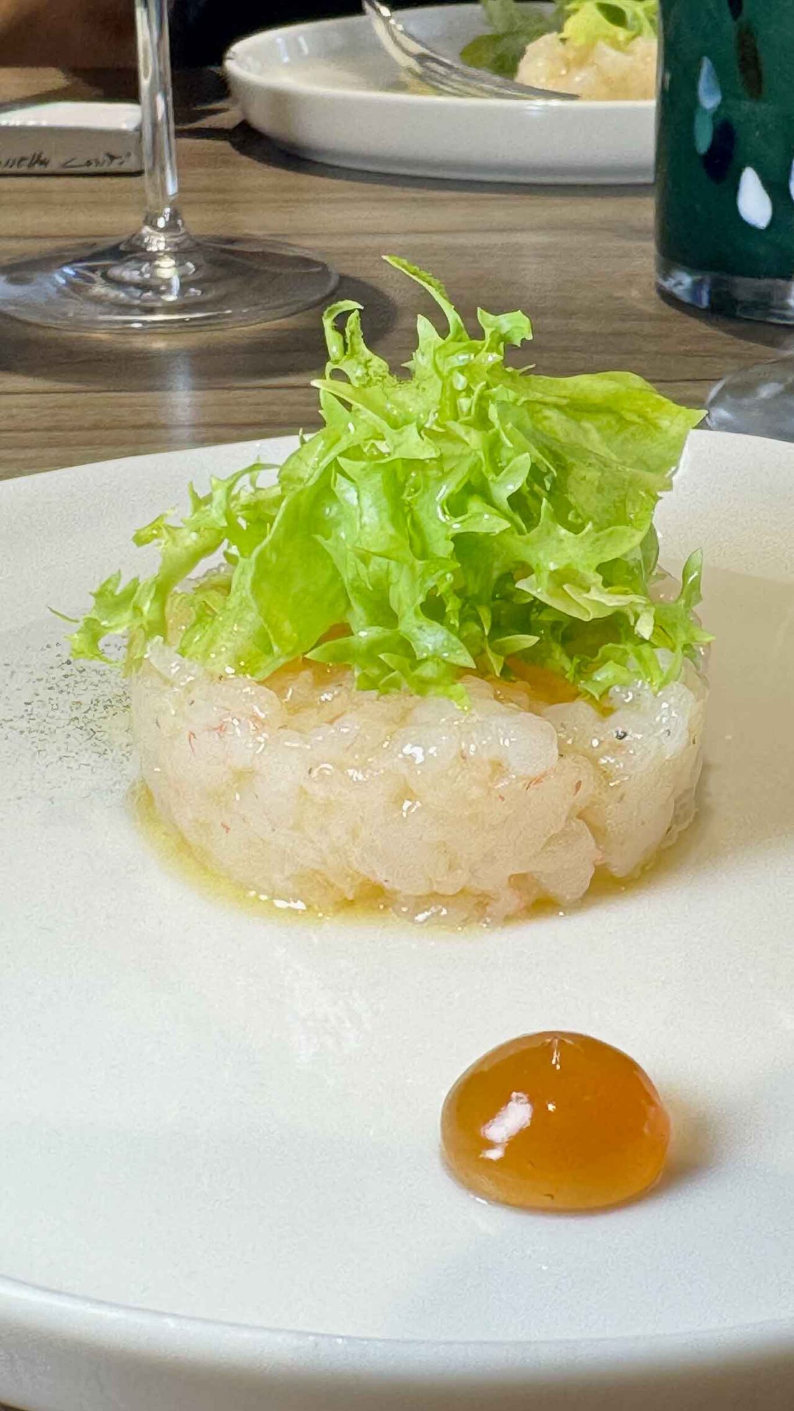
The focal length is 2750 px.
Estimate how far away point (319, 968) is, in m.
0.358
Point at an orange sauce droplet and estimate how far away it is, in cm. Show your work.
Pixel: (554, 1123)
Opposite edges: (441, 1121), (667, 1129)
Size in pixels = √((667 − 441)² + (1129 − 1121)²) = 226 px
True size ≈ 2.6 cm
Distance = focal length × true size / size in pixels = 2750 × 2.6 / 226 = 31.6 cm
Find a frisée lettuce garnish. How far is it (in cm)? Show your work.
Pixel: (433, 529)
Opposite edges: (99, 586), (670, 484)
Size in pixels = √((670 − 99)² + (586 − 484)²) = 580 px
True size ≈ 8.1 cm
Distance = focal length × true size / size in pixels = 2750 × 8.1 / 580 = 38.4 cm
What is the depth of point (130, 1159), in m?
0.315
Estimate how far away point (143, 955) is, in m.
0.359
